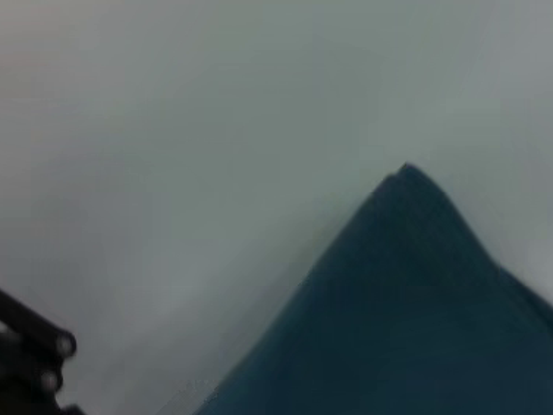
how far is the spot at pixel column 348, row 244 from the spot at pixel column 269, row 118 in real life 2.3 inches
What's the z-distance of the spot at pixel column 269, row 118 from the camera? 12.9 inches
I'd like to know the distance between the spot at pixel column 66, row 204 and the spot at pixel column 380, row 280. 4.4 inches
Depth to the spot at pixel column 66, row 204, please. 12.4 inches
How far away from the viewer does the spot at pixel column 348, row 244 sit? 12.0 inches
